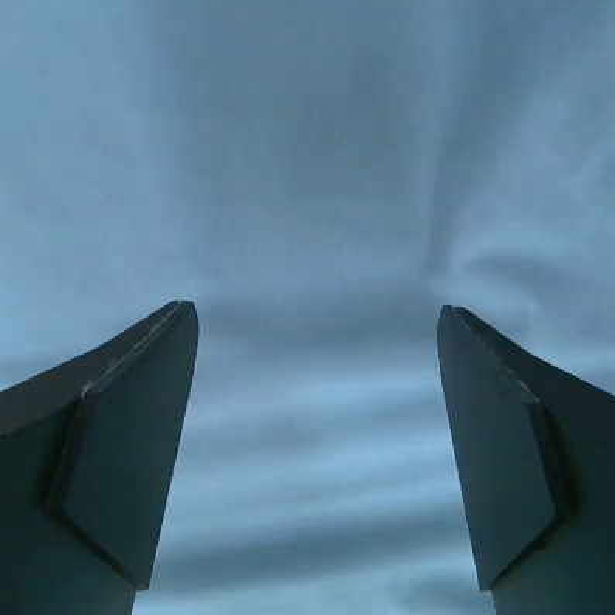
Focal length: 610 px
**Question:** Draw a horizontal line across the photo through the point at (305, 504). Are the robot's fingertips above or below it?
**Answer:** above

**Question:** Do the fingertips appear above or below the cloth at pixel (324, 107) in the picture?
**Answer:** below

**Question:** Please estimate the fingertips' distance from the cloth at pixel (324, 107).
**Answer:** 65 millimetres

